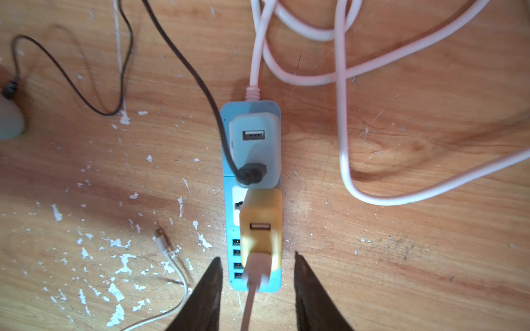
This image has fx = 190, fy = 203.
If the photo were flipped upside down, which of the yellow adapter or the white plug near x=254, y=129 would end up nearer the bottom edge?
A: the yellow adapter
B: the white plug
B
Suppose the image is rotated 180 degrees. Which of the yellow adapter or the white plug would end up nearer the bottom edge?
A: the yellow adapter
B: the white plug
B
